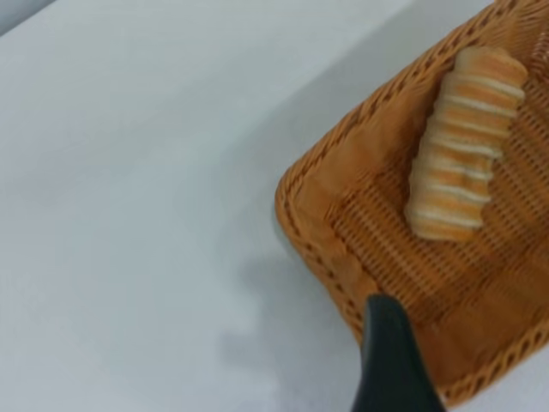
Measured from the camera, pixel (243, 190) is 441 mm away.
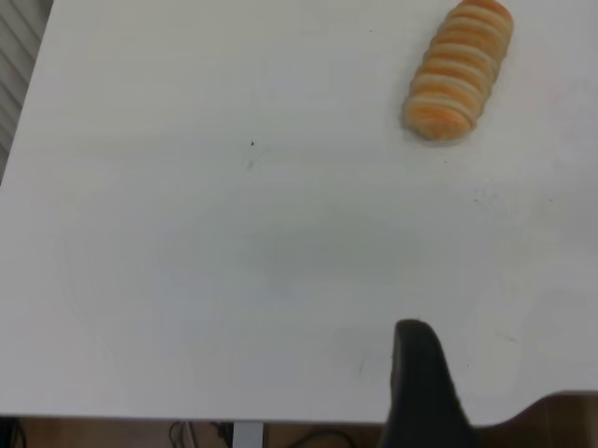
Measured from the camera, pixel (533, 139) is 472 mm away.
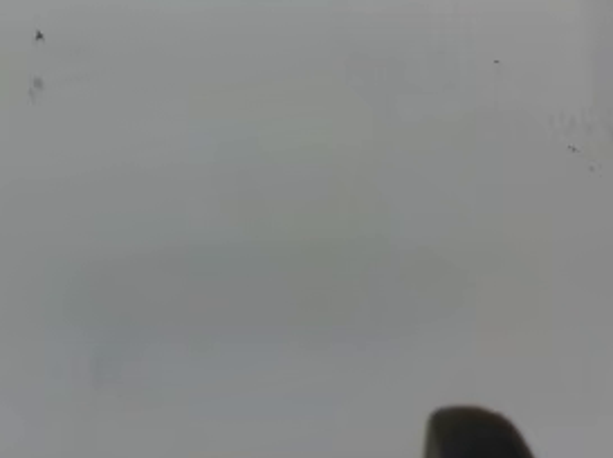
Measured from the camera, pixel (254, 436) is 416 mm away.
